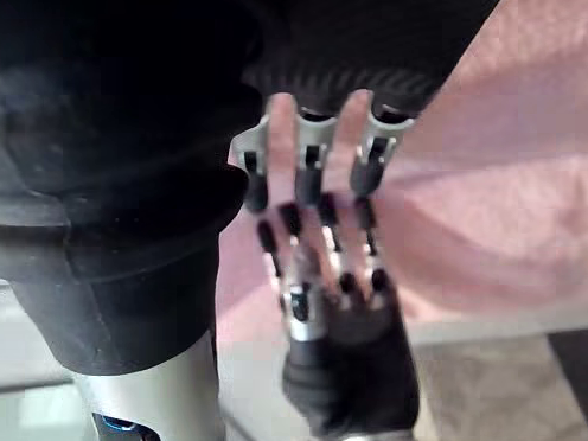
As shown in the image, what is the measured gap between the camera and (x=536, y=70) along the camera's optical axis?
0.222 m

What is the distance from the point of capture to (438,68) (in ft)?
0.283

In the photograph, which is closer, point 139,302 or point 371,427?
point 139,302

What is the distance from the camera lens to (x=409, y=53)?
0.263ft

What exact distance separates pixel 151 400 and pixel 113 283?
2.36 inches

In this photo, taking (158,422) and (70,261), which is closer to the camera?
(70,261)

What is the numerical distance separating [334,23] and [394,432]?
241 mm

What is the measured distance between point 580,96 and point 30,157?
293mm

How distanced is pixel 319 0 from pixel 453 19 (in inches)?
1.08

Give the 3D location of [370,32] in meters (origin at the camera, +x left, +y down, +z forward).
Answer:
(-0.015, -0.037, 0.074)

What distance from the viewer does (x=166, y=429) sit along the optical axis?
0.112 metres

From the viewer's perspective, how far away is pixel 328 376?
0.222 metres

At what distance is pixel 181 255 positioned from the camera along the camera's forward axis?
0.063m

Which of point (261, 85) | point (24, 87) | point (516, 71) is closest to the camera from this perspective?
point (24, 87)

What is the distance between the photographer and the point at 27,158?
4.5 centimetres

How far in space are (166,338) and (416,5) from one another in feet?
0.315

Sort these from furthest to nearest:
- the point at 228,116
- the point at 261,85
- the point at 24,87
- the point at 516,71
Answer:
1. the point at 516,71
2. the point at 261,85
3. the point at 228,116
4. the point at 24,87

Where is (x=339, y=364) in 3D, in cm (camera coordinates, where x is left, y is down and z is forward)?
(-3.0, 9.5, 23.1)

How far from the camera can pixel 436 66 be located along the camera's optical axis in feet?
0.281

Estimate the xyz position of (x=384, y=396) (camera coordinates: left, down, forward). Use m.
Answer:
(-0.061, 0.117, 0.234)

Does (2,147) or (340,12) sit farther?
(340,12)

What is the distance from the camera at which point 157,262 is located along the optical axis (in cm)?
6.0

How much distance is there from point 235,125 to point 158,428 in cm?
10.1
